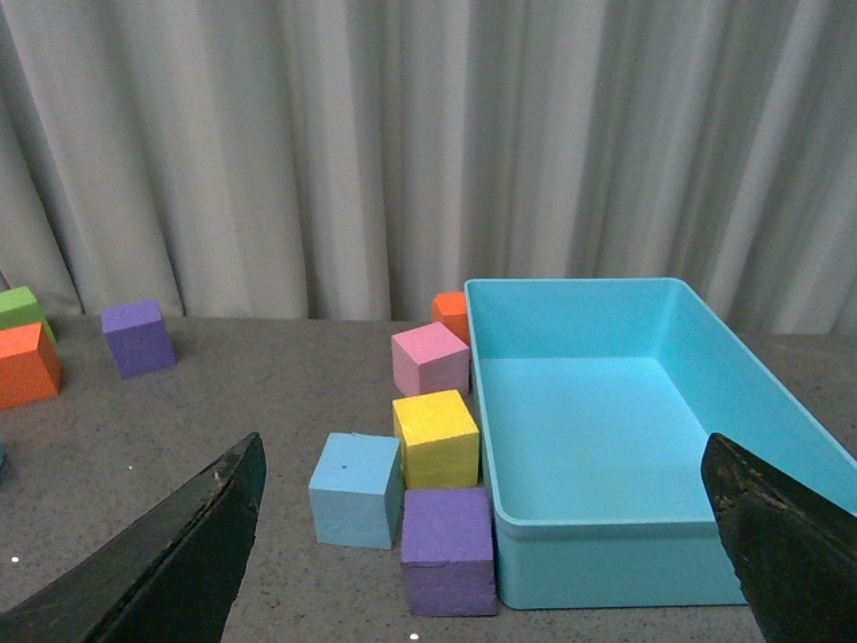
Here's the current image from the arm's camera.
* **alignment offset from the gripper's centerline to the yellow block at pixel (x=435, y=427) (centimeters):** 0.4 left and 21.9 down
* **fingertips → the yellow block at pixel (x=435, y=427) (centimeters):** 34.1
